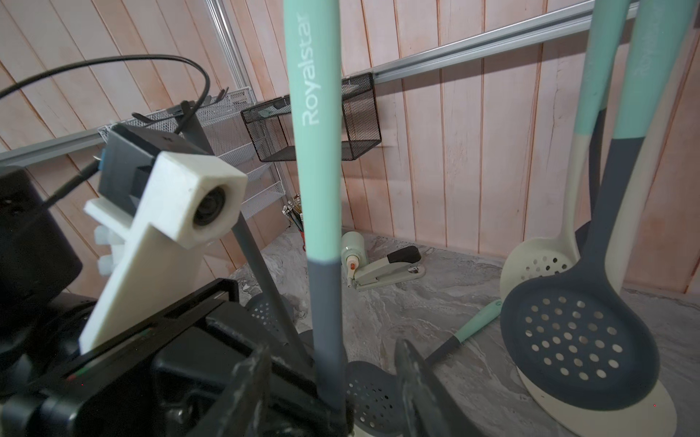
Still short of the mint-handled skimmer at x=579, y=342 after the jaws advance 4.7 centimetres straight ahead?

yes

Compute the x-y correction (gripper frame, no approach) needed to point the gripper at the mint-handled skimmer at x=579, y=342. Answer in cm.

right 22.1 centimetres / down 10.7 centimetres

